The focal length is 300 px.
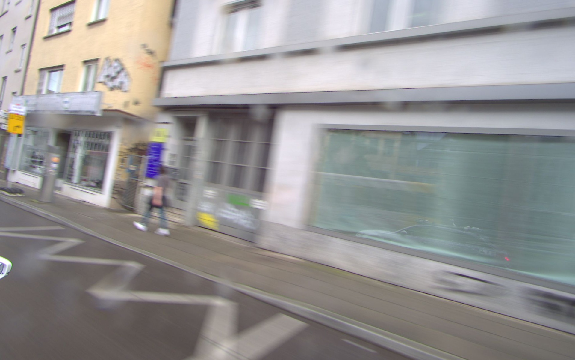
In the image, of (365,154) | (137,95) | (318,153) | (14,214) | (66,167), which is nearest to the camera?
(365,154)

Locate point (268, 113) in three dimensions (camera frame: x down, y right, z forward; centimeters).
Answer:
(-177, -50, 737)

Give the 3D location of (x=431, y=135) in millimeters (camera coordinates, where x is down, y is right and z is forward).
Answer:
(-879, 2498, 5172)

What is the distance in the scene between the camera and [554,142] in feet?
14.3

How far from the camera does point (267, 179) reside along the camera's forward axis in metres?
7.27

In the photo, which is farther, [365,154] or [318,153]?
[318,153]

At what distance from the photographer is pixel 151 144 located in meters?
11.3

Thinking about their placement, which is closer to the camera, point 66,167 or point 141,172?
point 141,172

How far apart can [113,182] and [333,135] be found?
827 centimetres

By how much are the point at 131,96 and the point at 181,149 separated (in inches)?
125

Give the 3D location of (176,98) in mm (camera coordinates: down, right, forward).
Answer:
(-2467, -3229, 8488)

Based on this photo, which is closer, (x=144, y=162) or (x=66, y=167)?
(x=144, y=162)

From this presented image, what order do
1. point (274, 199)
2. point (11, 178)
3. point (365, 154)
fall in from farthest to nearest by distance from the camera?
point (11, 178), point (274, 199), point (365, 154)

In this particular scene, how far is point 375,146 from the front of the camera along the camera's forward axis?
564 cm

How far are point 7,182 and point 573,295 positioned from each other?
21.4 m

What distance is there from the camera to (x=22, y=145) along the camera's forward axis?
14662 millimetres

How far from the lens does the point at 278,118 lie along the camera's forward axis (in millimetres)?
7200

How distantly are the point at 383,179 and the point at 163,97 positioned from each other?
729cm

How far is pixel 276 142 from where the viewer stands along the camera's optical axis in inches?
266

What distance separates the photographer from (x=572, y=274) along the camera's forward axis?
4178 millimetres

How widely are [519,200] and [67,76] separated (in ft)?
53.7

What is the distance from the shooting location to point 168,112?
9079 mm

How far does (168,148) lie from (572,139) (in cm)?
906
